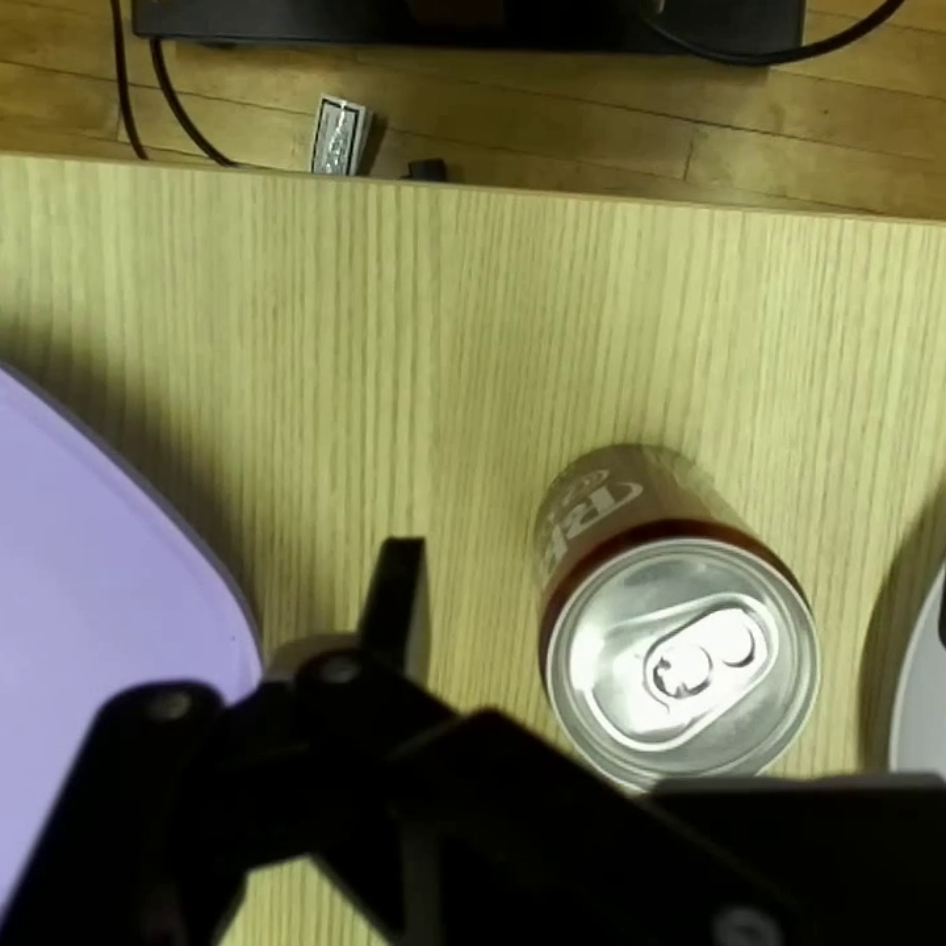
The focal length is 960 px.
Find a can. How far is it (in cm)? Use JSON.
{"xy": [675, 619], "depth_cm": 18.5}
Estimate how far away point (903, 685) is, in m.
0.286
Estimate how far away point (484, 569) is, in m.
0.298
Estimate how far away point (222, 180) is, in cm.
27.5
